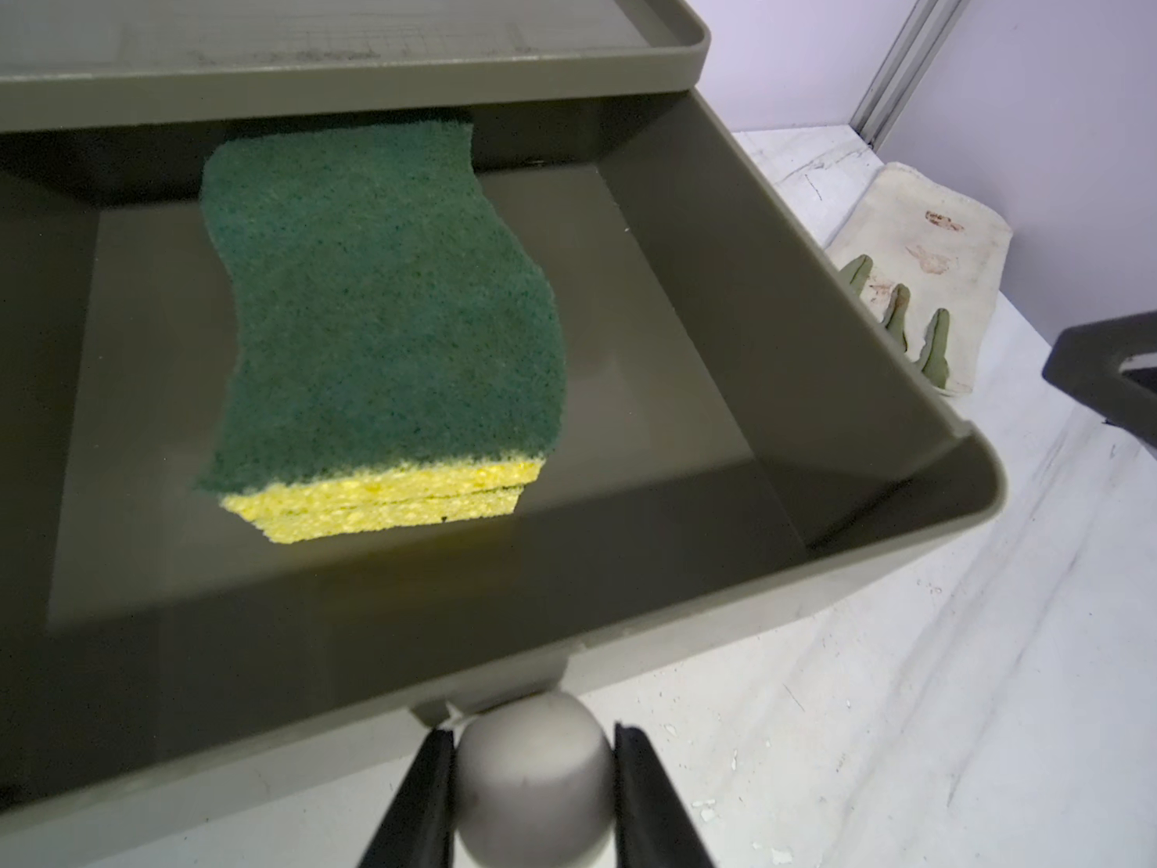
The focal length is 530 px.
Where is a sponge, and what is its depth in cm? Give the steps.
Pixel: (384, 322)
Edges: (238, 343), (558, 311)
Span in pixels = sqrt((558 - 238)**2 + (343 - 311)**2) = 322 px
Physical span ~ 6.4 cm
Distance from the camera = focal length * physical span / span in pixels = 530 * 6.4 / 322 = 10.5 cm
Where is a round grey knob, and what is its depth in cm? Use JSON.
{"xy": [533, 801], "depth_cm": 7.9}
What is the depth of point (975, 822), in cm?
26.0
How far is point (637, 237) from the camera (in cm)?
19.8
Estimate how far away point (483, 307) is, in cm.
11.3
